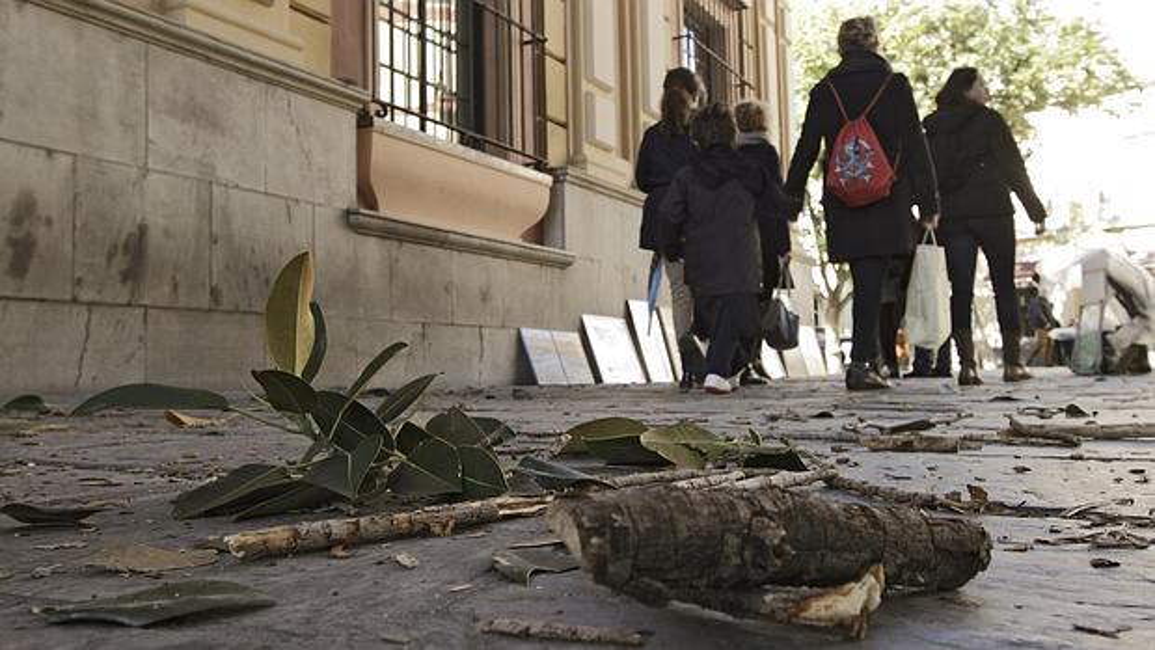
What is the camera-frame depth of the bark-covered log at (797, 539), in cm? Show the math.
Edge pixels: (560, 539), (993, 539)
Actual size parallel to the image plane ≈ 32.6 cm
Apparent size = 993 - 560 = 433 px
Focal length ≈ 1100 px
Distance = focal length · actual size / apparent size = 1100 · 32.6 / 433 = 82.8 cm
